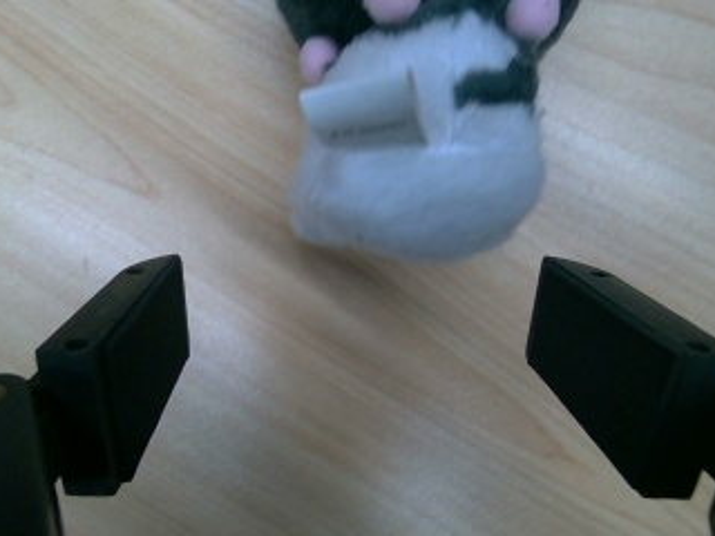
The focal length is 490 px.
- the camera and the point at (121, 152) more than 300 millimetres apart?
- Nope
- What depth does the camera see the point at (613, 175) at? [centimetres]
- About 14.2 centimetres
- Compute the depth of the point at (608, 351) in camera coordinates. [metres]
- About 0.080 metres
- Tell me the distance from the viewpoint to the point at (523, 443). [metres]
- About 0.147 metres
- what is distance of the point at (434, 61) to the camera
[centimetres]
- About 8.7 centimetres
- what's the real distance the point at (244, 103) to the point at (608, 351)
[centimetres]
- About 10.9 centimetres
